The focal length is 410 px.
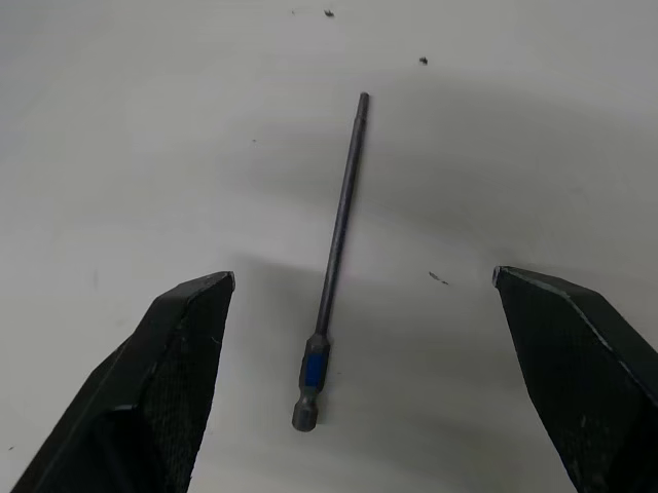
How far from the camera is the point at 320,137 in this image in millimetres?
119

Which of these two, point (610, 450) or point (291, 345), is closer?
point (610, 450)

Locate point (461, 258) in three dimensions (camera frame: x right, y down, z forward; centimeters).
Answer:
(3.8, 0.2, 11.2)

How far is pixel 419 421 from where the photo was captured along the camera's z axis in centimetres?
10.9

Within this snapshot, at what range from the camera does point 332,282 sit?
0.115 meters

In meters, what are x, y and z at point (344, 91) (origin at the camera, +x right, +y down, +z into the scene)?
(0.006, -0.047, 0.119)

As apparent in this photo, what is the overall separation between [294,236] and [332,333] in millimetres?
30

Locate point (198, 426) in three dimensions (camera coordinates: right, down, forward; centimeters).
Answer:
(-2.4, 3.4, 7.6)

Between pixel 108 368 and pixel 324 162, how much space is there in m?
0.080

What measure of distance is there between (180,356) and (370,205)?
68mm

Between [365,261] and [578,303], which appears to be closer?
[578,303]

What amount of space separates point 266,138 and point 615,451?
108 mm

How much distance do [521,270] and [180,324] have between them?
0.081 metres

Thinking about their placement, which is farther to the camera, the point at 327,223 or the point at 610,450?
the point at 327,223

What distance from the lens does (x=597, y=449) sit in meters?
0.065

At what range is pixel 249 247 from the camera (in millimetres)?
120

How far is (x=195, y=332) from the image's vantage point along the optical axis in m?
0.076

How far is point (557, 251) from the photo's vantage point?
4.27 inches

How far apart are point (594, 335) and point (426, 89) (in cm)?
8.1

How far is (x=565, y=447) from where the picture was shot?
0.072m

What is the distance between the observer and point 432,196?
0.375 feet
